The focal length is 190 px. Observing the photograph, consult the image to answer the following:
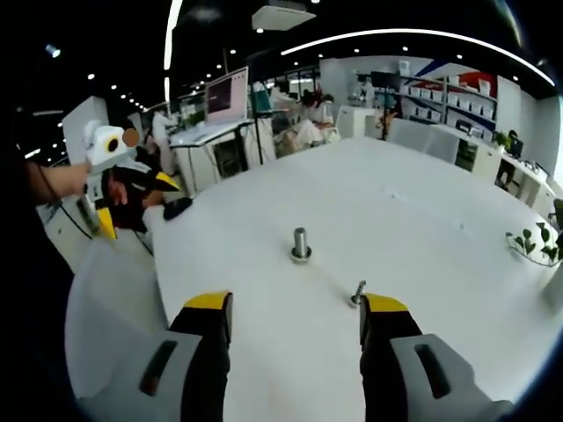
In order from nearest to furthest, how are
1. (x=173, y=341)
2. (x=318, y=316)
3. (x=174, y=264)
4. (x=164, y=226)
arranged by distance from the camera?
(x=173, y=341) → (x=318, y=316) → (x=174, y=264) → (x=164, y=226)

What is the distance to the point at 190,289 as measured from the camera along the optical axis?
279 millimetres

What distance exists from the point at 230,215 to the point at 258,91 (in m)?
2.05

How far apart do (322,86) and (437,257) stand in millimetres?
4713

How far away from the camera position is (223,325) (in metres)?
0.07

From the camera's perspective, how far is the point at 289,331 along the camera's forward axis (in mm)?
216

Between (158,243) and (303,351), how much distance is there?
0.41 metres

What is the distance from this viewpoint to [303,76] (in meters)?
3.73

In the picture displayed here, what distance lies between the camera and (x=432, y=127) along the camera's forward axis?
710 millimetres

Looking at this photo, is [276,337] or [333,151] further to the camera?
[333,151]

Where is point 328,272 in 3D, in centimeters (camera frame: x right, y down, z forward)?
(6.6, 9.3, 29.2)

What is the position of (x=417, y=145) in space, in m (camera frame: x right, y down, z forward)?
(0.706, -0.381, 0.792)

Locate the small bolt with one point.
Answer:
(358, 294)

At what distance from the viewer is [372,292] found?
247 mm

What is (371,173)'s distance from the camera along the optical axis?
0.58 m

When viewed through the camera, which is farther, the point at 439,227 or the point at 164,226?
the point at 164,226

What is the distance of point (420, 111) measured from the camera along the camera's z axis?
288.7 centimetres

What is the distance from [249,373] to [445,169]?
37.32 inches
